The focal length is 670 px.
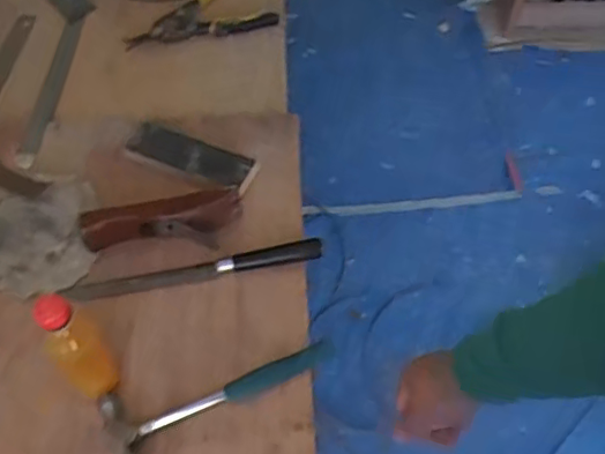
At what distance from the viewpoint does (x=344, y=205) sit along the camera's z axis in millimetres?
1602

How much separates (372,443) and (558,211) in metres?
0.69

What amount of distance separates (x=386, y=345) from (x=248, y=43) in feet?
2.20

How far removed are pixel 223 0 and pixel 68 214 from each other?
541mm

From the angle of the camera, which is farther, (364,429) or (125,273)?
(364,429)

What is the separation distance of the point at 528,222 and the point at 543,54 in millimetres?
523

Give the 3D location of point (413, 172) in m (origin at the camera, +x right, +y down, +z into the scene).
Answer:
(0.273, -0.133, 1.654)

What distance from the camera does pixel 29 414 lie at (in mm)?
696

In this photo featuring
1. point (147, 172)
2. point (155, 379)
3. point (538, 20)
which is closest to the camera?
point (155, 379)

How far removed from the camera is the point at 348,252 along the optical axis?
149.1 centimetres

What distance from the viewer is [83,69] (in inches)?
40.35

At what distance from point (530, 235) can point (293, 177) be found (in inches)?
31.48

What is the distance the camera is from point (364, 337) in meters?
1.36

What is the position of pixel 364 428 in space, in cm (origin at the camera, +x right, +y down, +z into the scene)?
(12.1, 39.3, 131.0)

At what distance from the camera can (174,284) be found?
2.586 ft

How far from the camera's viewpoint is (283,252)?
2.615 ft

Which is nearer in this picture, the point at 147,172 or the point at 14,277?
the point at 14,277

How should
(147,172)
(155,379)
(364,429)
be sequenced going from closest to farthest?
(155,379)
(147,172)
(364,429)

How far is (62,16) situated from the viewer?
1.11 metres

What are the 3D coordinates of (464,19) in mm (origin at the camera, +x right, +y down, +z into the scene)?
(427, -546, 1777)

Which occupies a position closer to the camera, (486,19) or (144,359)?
(144,359)

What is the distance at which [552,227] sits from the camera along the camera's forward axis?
5.001ft

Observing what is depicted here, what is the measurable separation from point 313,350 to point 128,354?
0.21 meters
